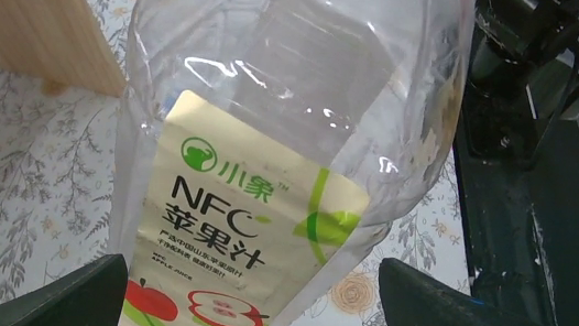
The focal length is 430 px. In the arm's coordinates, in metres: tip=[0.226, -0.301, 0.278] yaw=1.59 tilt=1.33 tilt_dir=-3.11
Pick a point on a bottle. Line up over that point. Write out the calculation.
Bottle: at (297, 72)
Spot straight below the gripper: (251, 266)
Gap right in the image ≈ 0.016 m
Gap up in the image ≈ 0.017 m
Image right, in the arm's axes = (cos(yaw), sin(yaw)) = (cos(1.59), sin(1.59)) = (-0.019, 1.000)
Image up, in the arm's axes = (-sin(yaw), cos(yaw)) = (-1.000, -0.019)
Move = gap right × image right + gap up × image up = 0.016 × (-0.019, 1.000) + 0.017 × (-1.000, -0.019) = (-0.017, 0.016) m
New position = tip + move = (0.226, -0.301) + (-0.017, 0.016) = (0.209, -0.285) m
Length of the move = √((-0.017)² + 0.016²) = 0.023 m
Lined up already (within 0.02 m)? 0.023 ≥ 0.02, so no
